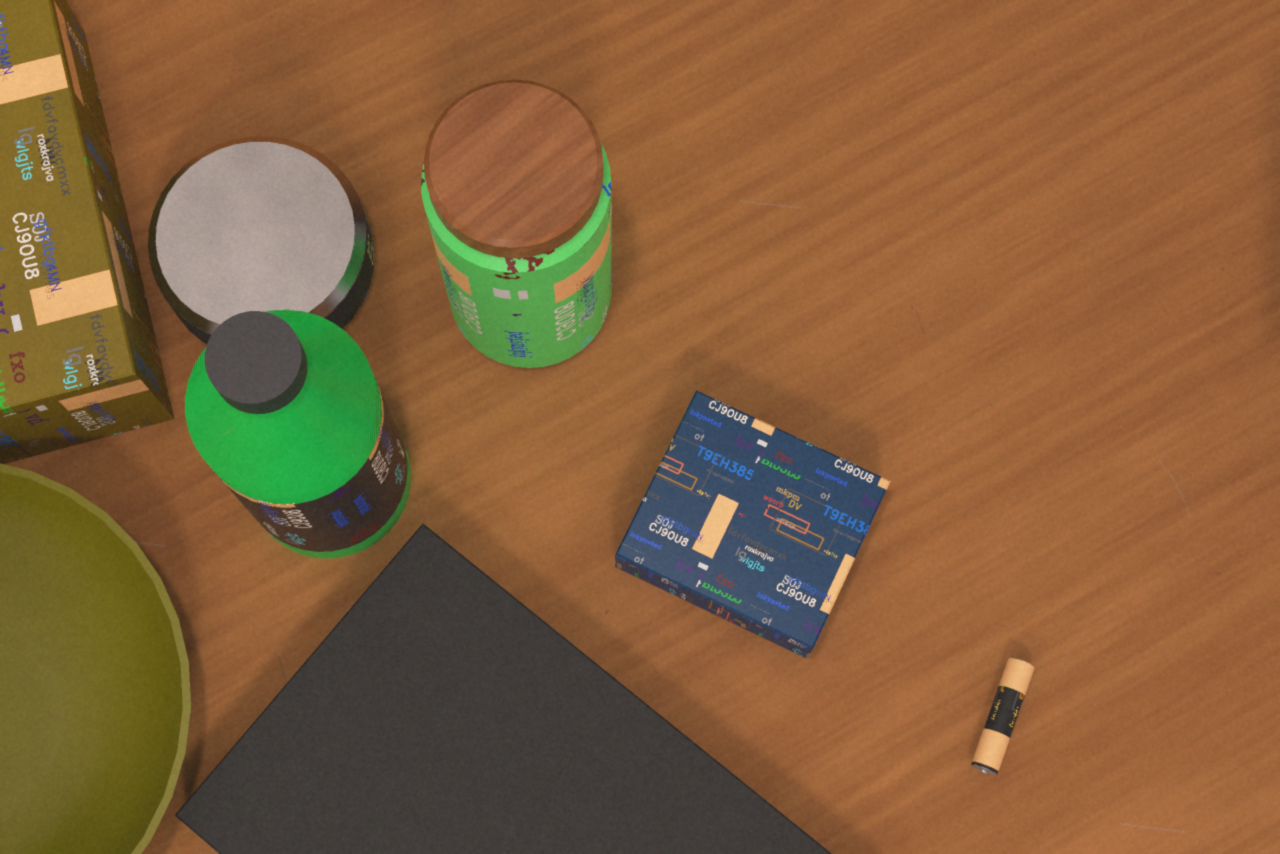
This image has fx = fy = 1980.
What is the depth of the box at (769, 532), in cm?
75.5
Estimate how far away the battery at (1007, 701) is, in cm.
75.9
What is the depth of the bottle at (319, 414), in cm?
65.6
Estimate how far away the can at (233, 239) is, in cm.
76.2
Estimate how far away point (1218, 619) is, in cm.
77.0
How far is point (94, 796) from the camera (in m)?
0.74
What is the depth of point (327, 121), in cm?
81.7
